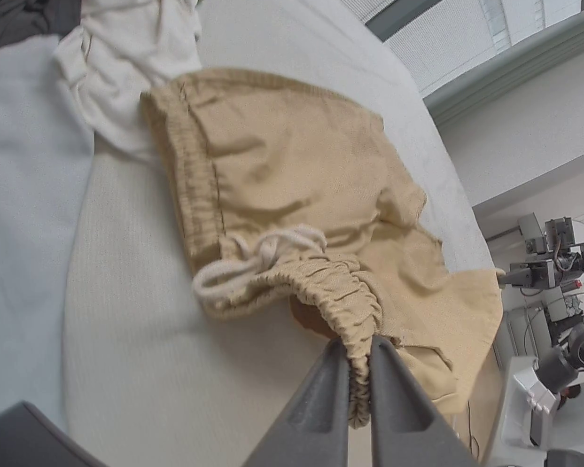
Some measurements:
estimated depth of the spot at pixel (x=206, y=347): 6.2 in
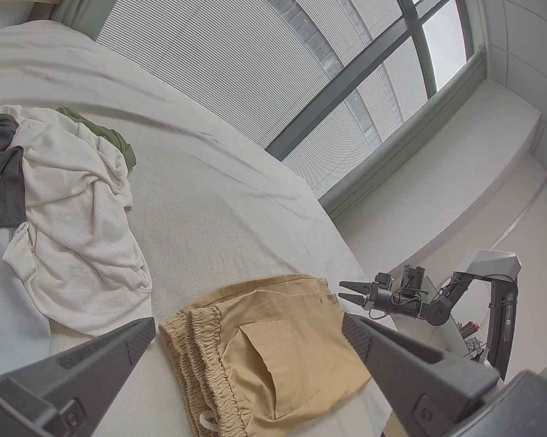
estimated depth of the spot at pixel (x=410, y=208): 70.5 in
